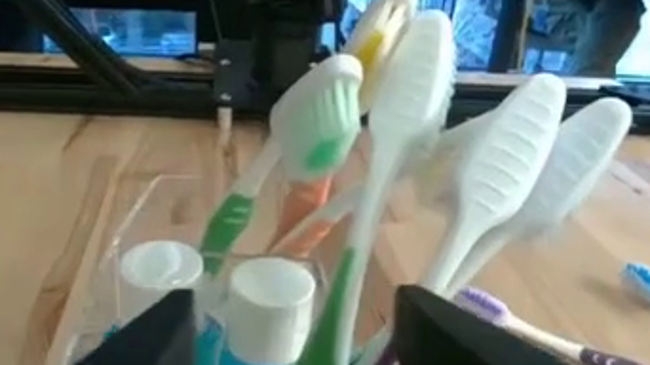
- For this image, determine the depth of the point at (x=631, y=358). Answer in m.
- From the lens, the point at (x=631, y=358) is about 0.302m away.
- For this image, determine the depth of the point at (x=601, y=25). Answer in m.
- From the lens, the point at (x=601, y=25) is about 2.644m away.
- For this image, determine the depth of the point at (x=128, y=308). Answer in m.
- From the lens, the point at (x=128, y=308) is about 0.150m away.
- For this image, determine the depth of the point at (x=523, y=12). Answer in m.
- From the lens, the point at (x=523, y=12) is about 2.375m away.
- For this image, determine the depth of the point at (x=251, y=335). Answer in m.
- From the lens, the point at (x=251, y=335) is about 0.143m away.
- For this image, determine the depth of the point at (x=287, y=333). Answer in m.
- From the lens, the point at (x=287, y=333) is about 0.144m away.
